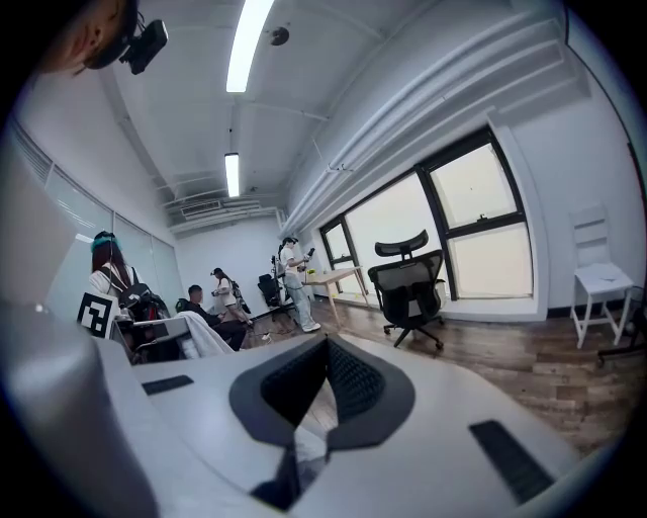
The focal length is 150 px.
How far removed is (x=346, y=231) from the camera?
281.7 cm

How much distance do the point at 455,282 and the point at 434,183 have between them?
1.161 m

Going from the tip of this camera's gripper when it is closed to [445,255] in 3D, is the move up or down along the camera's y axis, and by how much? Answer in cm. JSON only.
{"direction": "up", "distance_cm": 10.5}

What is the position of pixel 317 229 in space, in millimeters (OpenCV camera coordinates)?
(-222, -733, 3571)

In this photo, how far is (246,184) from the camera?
122.05 inches

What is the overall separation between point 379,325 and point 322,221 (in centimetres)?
212.8

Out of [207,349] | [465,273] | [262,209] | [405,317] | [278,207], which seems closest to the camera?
[207,349]

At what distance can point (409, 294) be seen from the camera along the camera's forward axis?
101.0 centimetres

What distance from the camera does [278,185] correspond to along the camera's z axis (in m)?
3.662

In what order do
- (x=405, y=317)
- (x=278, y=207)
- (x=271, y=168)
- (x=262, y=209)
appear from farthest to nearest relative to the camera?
1. (x=278, y=207)
2. (x=262, y=209)
3. (x=271, y=168)
4. (x=405, y=317)

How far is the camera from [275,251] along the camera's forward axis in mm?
3968

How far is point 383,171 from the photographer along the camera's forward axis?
1.588 m

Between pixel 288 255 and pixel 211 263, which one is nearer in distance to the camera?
pixel 288 255

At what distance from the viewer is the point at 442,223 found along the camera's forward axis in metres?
1.433

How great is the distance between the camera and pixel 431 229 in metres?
1.609

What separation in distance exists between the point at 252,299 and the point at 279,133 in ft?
11.771

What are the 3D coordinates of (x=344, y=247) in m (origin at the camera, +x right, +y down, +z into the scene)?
(0.346, -0.258, 3.089)

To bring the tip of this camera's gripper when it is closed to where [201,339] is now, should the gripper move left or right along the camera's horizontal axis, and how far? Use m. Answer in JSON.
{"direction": "left", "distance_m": 0.183}

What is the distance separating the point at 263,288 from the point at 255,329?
94.6 centimetres

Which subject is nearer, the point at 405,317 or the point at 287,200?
the point at 405,317

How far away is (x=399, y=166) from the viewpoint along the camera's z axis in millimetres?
1439

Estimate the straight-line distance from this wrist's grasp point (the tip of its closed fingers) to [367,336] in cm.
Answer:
181.9

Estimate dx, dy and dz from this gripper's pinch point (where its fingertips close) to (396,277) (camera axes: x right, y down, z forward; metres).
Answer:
(0.466, 0.064, 0.847)

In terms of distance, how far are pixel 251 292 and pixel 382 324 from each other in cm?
310.9

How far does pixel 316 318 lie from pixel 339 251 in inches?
57.18

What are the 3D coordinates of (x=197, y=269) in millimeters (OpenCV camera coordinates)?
(-3072, 228, 2973)

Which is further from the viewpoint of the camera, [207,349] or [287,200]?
[287,200]
